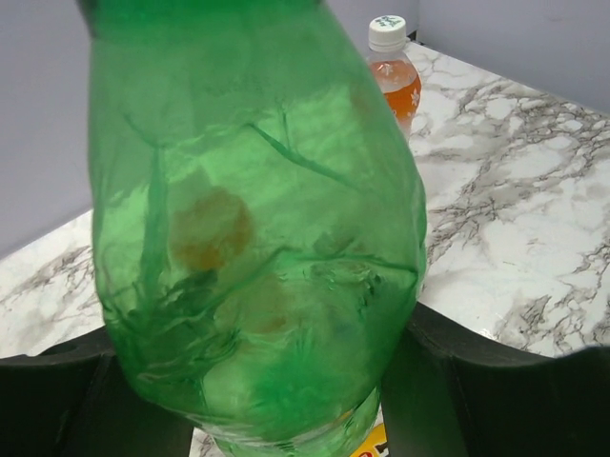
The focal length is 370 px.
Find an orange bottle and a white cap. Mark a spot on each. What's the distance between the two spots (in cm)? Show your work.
Orange bottle: pixel (396, 76), depth: about 32.4 cm
White cap: pixel (386, 29), depth: about 30.0 cm
Offset in the image plane: about 3.2 cm
Depth offset = 32.4 - 30.0 = 2.4 cm
Straight-line distance = sqrt(offset in the image plane^2 + depth offset^2) = sqrt(3.2^2 + 2.4^2) = 4.0 cm
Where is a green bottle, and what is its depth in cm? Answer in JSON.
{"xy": [265, 362], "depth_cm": 8.3}
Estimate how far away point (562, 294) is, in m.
0.366
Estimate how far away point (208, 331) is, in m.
0.080
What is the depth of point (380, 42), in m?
0.306
